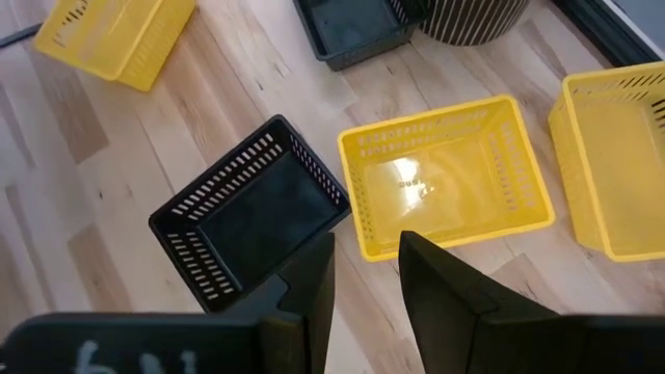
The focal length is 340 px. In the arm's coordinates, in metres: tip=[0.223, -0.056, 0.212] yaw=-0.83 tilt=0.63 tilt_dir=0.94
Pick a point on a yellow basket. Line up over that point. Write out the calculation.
Yellow basket: at (442, 171)
Going straight down, the gripper lands at: (382, 267)
Gap right in the picture ≈ 0.061 m
Gap up in the picture ≈ 0.092 m
Picture right, in the arm's axes = (cos(yaw), sin(yaw)) = (cos(-0.83), sin(-0.83)) = (0.675, -0.738)
Picture up, in the arm's axes = (-sin(yaw), cos(yaw)) = (0.738, 0.675)
Move = gap right × picture right + gap up × picture up = 0.061 × (0.675, -0.738) + 0.092 × (0.738, 0.675) = (0.109, 0.017) m
New position = tip + move = (0.223, -0.056) + (0.109, 0.017) = (0.332, -0.039) m
Distance to move = √(0.109² + 0.017²) = 0.110 m
Already lined up (within 0.02 m)? 0.110 ≥ 0.02, so no
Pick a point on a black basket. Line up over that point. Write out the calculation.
Black basket: at (356, 29)
Going straight down, the gripper lands at: (382, 267)
Gap right in the picture ≈ -0.019 m
Gap up in the picture ≈ 0.256 m
Picture right, in the arm's axes = (cos(yaw), sin(yaw)) = (cos(-0.83), sin(-0.83)) = (0.675, -0.738)
Picture up, in the arm's axes = (-sin(yaw), cos(yaw)) = (0.738, 0.675)
Move = gap right × picture right + gap up × picture up = -0.019 × (0.675, -0.738) + 0.256 × (0.738, 0.675) = (0.176, 0.187) m
New position = tip + move = (0.223, -0.056) + (0.176, 0.187) = (0.399, 0.131) m
Distance to move = √(0.176² + 0.187²) = 0.257 m
Already lined up (within 0.02 m)? 0.257 ≥ 0.02, so no
